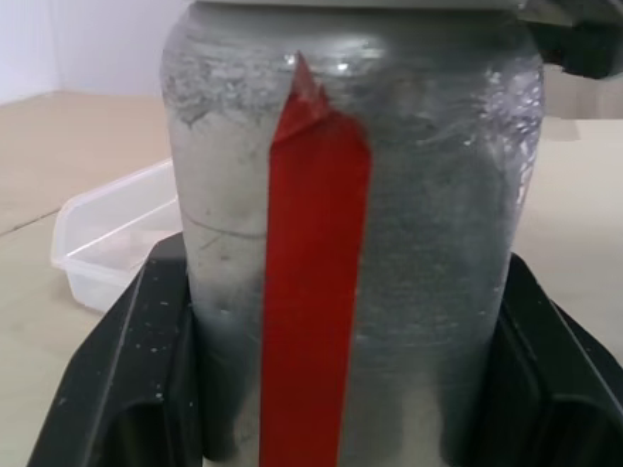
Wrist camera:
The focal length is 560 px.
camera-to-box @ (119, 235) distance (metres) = 0.272
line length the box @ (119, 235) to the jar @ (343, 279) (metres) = 0.236
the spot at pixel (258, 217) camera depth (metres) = 0.057
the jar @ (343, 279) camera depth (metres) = 0.058
